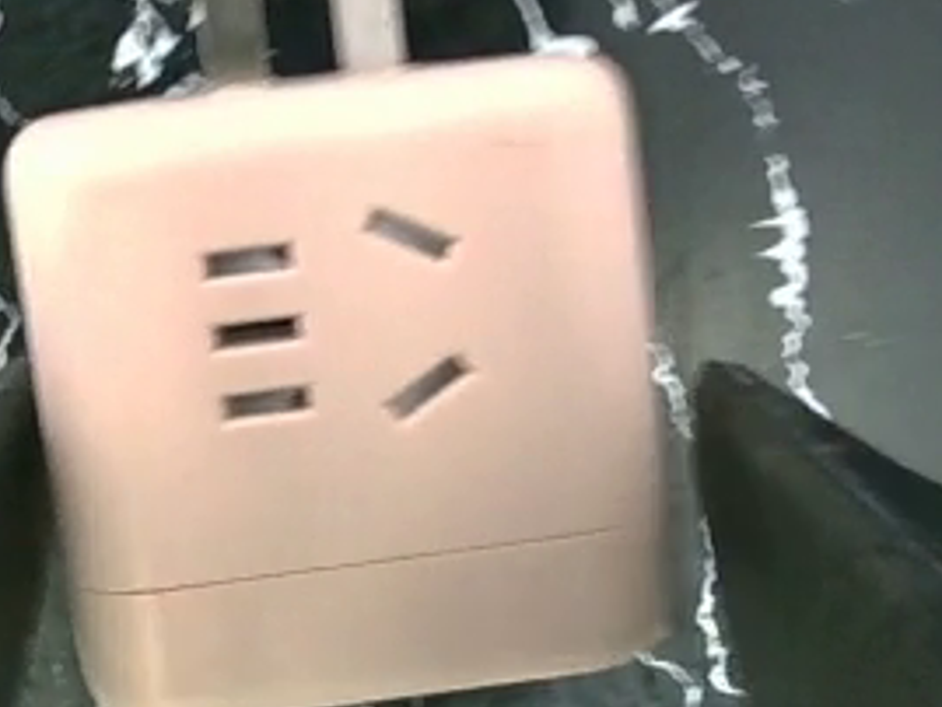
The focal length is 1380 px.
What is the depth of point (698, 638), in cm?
18.6
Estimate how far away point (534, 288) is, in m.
0.12
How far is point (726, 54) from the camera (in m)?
0.18
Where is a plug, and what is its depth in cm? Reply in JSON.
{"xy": [341, 309], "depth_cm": 12.2}
